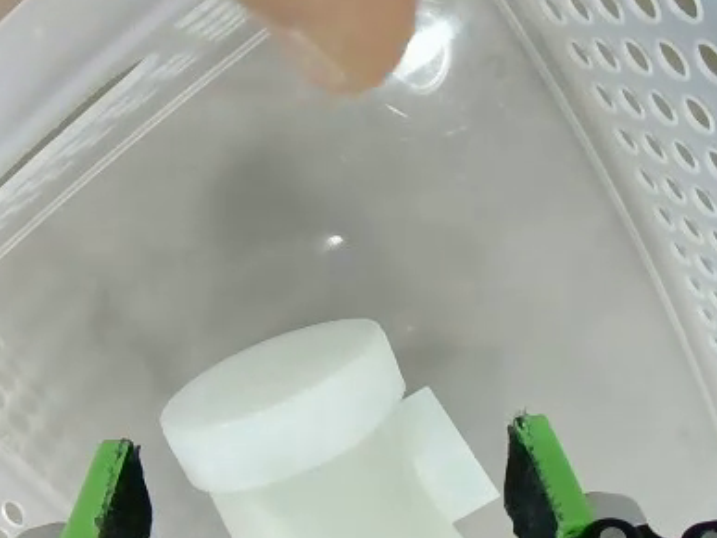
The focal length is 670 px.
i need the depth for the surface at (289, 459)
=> approx. 12.3 cm
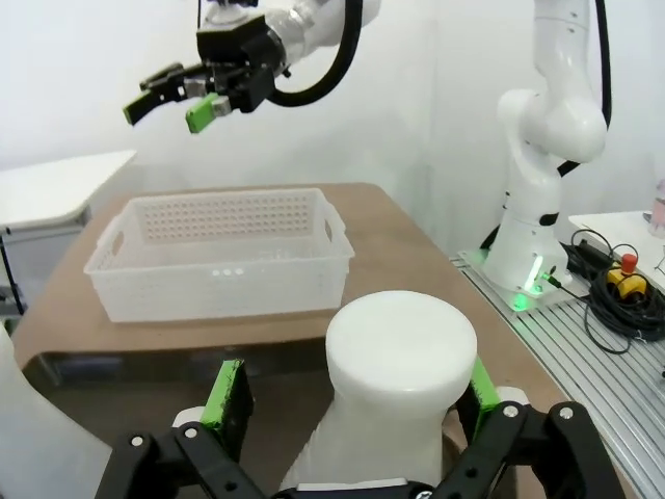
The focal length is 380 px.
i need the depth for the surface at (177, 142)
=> approx. 126.3 cm
